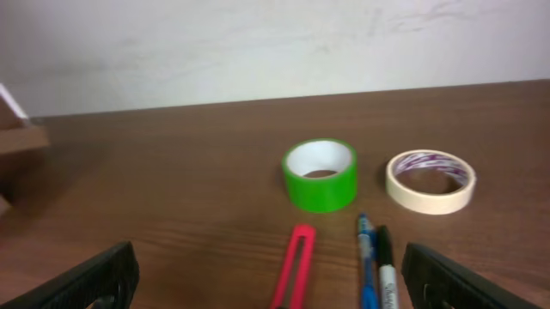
- In a left-right flipped copy of this picture, which side would the white tape roll near (432, 204) be on relative to the green-edged tape roll near (321, 194), left or right?
- Left.
- A cursor meant for the white tape roll near (432, 204) was placed on the green-edged tape roll near (321, 194) by mistake. Which direction, as seen in this photo, corrects it: left or right?
- Right.
